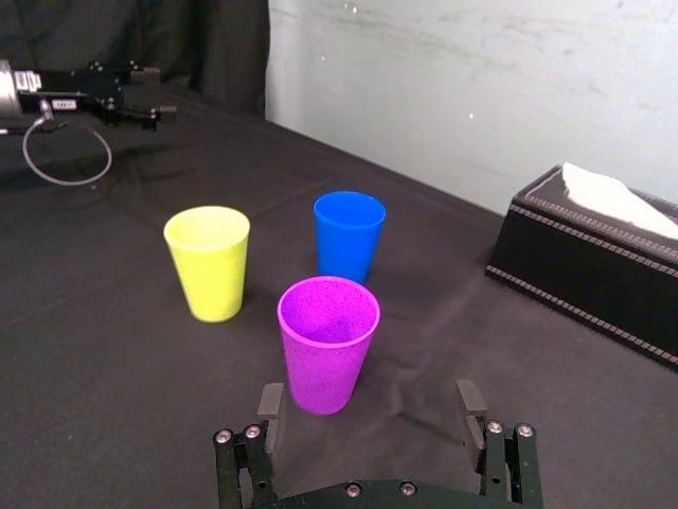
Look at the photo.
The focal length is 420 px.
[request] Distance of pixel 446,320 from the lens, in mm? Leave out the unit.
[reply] 385
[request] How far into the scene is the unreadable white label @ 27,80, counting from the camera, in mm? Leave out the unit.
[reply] 425
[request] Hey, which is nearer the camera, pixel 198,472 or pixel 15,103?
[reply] pixel 198,472
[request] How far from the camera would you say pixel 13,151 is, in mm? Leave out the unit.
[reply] 582
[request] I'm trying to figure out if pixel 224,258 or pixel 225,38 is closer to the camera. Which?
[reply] pixel 224,258
